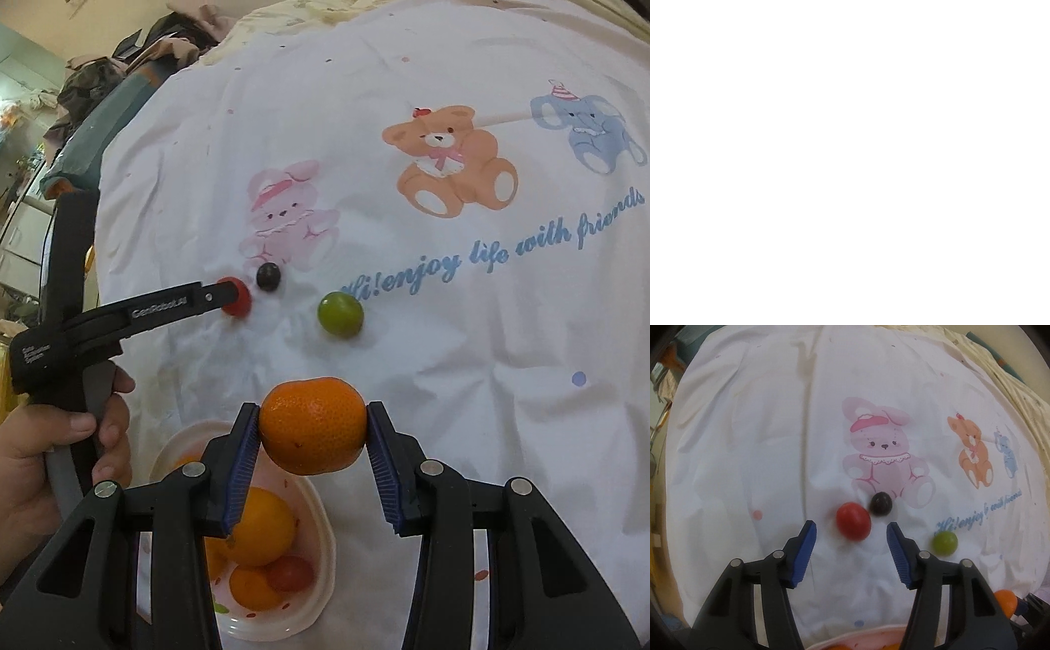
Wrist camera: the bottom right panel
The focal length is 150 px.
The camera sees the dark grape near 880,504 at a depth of 15cm.
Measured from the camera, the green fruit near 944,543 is 14cm away.
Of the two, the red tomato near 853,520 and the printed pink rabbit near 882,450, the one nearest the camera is the red tomato.
